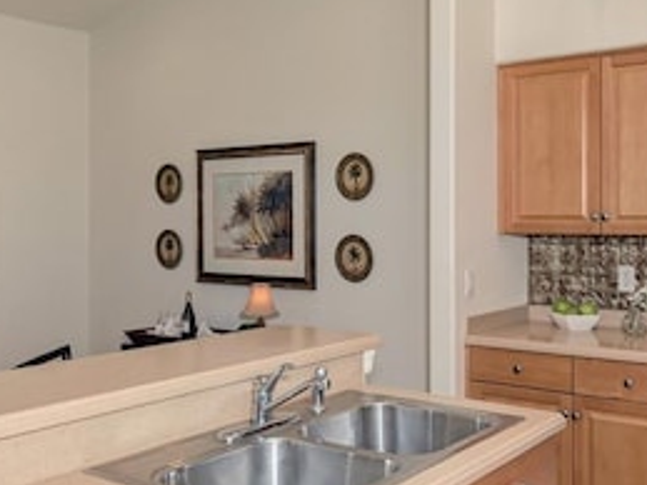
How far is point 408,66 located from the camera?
13.2ft

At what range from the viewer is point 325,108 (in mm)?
4419

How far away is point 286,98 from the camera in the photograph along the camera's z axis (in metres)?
4.63

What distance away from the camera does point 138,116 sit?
18.2ft

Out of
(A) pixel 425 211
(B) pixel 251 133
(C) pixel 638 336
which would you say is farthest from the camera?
(B) pixel 251 133

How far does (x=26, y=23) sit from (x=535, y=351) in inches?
174

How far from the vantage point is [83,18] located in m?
5.71

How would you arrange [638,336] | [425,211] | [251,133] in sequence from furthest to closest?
1. [251,133]
2. [425,211]
3. [638,336]

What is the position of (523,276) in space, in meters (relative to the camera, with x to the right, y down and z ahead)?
(1.01, 0.17, 3.68)

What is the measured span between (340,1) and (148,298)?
2536mm

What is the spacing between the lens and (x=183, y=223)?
5.30 m

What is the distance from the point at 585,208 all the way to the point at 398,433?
5.39 ft

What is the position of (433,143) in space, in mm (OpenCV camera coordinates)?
(484, -429, 3206)

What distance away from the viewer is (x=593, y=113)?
125 inches

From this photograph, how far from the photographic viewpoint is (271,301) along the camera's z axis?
14.4 ft

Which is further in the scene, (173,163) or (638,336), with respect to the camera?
(173,163)

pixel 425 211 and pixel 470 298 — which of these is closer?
pixel 470 298

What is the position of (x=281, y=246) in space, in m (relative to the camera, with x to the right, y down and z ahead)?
(-0.24, 0.02, 4.66)

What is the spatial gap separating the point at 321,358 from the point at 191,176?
331cm

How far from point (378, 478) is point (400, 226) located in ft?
8.16

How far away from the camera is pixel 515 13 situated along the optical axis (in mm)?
3357

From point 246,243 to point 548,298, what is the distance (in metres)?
2.02

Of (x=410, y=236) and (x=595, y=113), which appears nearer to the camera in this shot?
(x=595, y=113)
